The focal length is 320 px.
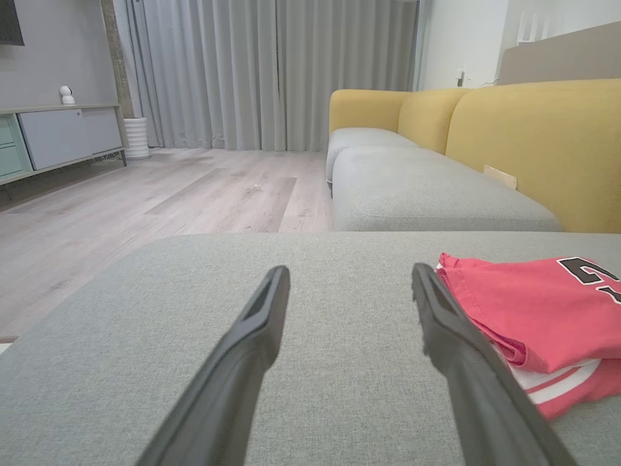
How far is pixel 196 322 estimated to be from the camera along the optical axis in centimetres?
32.0

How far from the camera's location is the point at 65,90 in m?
2.645

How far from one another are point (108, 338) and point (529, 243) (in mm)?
571

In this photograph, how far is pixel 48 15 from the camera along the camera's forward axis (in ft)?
8.059

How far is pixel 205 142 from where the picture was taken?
12.895 feet

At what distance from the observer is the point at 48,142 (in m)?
2.066

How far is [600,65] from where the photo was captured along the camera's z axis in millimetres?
994

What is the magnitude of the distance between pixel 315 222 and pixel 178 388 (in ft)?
4.560

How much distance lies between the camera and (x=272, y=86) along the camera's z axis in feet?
11.976

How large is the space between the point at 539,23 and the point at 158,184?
254.9cm

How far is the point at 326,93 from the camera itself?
12.019 ft

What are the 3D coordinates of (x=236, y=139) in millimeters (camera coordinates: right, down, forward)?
(-860, -1102, 3890)

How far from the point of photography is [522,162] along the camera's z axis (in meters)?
0.963

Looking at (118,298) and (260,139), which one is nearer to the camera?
(118,298)

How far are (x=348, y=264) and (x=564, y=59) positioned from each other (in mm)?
1464

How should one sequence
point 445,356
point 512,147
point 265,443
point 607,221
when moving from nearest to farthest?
point 445,356
point 265,443
point 607,221
point 512,147

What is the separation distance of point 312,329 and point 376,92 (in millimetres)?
2939

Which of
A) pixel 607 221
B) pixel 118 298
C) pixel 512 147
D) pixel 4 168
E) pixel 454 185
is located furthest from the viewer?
pixel 4 168

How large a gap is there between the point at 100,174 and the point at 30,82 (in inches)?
28.51

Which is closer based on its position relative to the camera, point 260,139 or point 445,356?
point 445,356

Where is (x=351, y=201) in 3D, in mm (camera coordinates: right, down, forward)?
(113, -86, 859)

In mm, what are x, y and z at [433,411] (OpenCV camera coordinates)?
(91, 133, 218)

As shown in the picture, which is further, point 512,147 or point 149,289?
point 512,147
